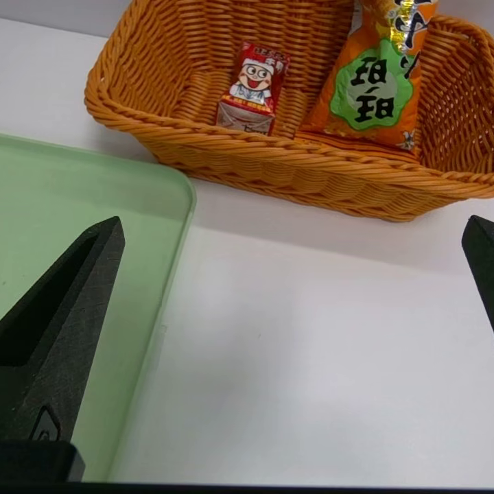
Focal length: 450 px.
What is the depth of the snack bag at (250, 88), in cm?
38.3
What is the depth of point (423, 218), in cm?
37.3
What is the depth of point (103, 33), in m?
0.459
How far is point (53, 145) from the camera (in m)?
0.361
